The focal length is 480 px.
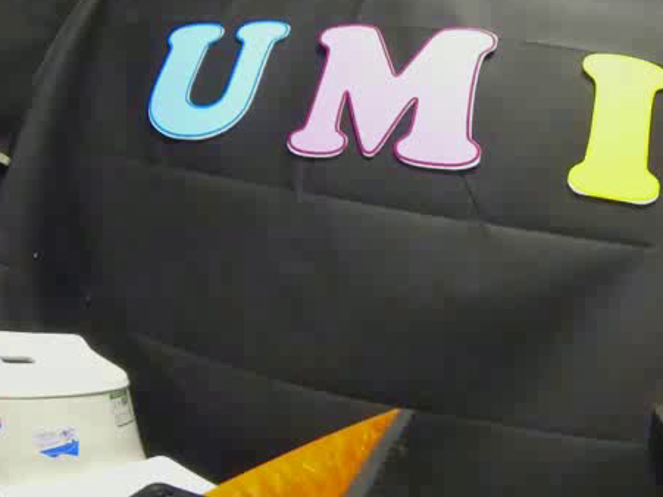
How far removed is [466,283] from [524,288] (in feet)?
0.30

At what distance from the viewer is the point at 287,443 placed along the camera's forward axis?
0.81 m

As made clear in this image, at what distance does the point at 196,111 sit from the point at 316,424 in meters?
0.76

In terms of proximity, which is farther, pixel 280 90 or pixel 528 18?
pixel 280 90

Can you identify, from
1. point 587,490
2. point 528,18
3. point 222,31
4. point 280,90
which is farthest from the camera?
point 222,31

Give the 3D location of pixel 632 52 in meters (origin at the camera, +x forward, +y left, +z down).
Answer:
(0.704, -0.537, -0.434)

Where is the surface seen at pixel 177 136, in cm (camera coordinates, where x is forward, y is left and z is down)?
(102.0, 36.4, -26.3)

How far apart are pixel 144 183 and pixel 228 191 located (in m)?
0.25

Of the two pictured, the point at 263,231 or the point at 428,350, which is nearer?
the point at 428,350

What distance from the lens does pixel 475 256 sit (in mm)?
738

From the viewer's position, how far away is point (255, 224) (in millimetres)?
899

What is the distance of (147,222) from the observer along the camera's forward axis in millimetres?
1008

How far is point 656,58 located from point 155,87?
113.6cm

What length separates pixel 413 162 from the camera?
804 millimetres

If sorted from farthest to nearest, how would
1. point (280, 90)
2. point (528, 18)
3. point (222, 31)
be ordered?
point (222, 31)
point (280, 90)
point (528, 18)

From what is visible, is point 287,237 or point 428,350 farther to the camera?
point 287,237

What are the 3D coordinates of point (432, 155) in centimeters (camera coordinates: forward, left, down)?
(79.4, -16.8, -18.2)

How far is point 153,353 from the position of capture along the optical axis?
37.39 inches

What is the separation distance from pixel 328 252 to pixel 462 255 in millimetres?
230

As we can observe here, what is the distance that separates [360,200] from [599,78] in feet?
1.65

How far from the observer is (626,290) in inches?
25.35

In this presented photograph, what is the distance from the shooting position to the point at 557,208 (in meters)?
0.70

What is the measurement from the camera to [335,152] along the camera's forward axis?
863mm
